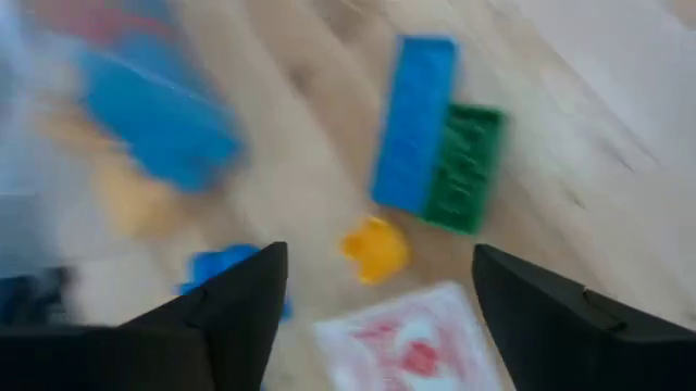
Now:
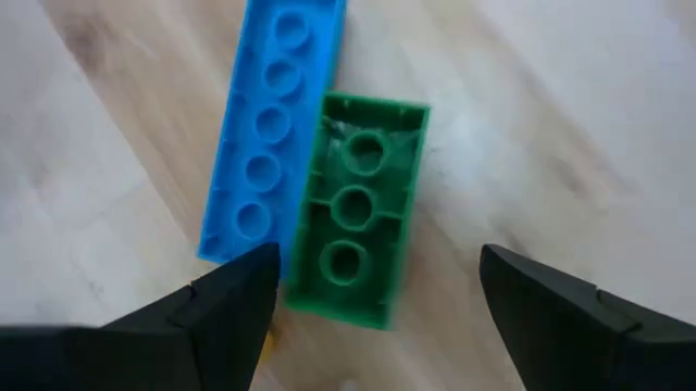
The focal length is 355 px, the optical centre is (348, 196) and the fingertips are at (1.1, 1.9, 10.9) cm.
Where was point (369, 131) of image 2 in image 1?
[470, 124]
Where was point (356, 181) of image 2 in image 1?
[462, 153]
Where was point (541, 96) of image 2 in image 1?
[593, 99]
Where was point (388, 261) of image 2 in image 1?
[478, 196]
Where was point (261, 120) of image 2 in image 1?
[406, 117]
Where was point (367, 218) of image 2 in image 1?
[469, 175]
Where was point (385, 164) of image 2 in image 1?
[482, 145]
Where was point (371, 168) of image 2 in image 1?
[472, 146]
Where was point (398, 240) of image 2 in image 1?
[485, 185]
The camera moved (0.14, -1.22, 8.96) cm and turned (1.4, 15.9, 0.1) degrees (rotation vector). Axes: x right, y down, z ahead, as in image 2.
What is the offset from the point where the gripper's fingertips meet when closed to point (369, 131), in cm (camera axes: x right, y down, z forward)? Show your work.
In image 1: (470, 124)
Lens distortion: small
With the camera's turn undone = (470, 124) rotated by (-1.4, -15.9, -0.1) degrees = (367, 136)
Shift in y = 136 - 131 = 5 px, too small to triangulate
Estimated depth ≈ 9.7 cm
Right of the camera = (x - centre x) * depth / focal length = (369 - 348) * 9.7 / 355 = 0.6 cm
Down from the camera = (y - centre y) * depth / focal length = (131 - 196) * 9.7 / 355 = -1.8 cm
Offset = (right, down, depth) - fingertips = (0.6, -1.8, 9.7) - (1.1, 1.9, 10.9) = (-0.5, -3.7, -1.2) cm
Would the fingertips close on that exact spot? no
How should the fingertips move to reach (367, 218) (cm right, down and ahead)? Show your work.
In image 1: (469, 175)
Lens distortion: small
With the camera's turn undone = (469, 175) rotated by (-1.4, -15.9, -0.1) degrees = (366, 185)
Shift in y = 185 - 218 = -33 px
Pixels from centre = 185 - 196 = -11 px
Depth = (focal length * move down - pixels from centre * move ahead) / shift = (355 * (-1.22) - (-11) * 8.96) / (-33) = (-433.1 - (-98.56)) / (-33) = -334.54 / (-33) = 10.1 cm
Right of the camera = (x - centre x) * depth / focal length = (367 - 348) * 10.1 / 355 = 0.5 cm
Down from the camera = (y - centre y) * depth / focal length = (218 - 196) * 10.1 / 355 = 0.6 cm
Offset = (right, down, depth) - fingertips = (0.5, 0.6, 10.1) - (1.1, 1.9, 10.9) = (-0.6, -1.3, -0.8) cm
Would the fingertips close on that exact spot? maybe
